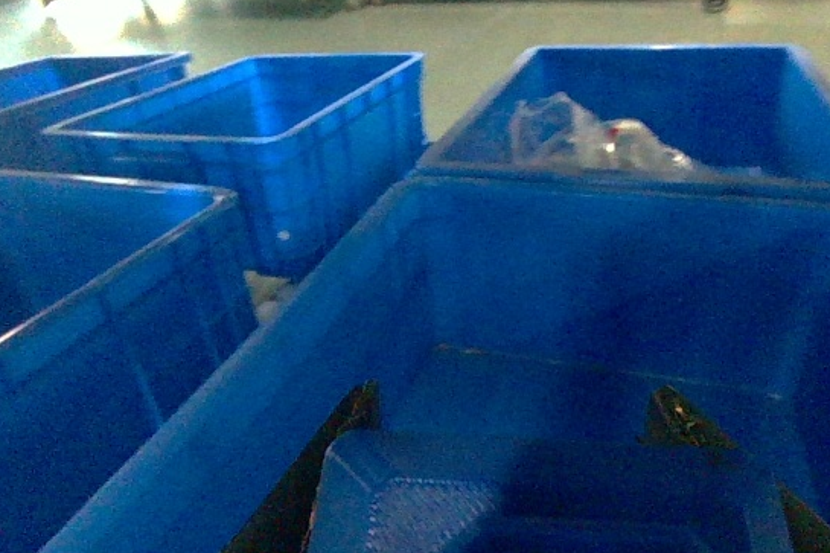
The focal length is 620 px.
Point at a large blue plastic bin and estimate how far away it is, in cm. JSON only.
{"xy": [451, 532], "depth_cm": 6.2}
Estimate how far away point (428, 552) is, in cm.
6.1
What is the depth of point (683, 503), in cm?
7.1
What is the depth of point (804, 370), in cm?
42.4
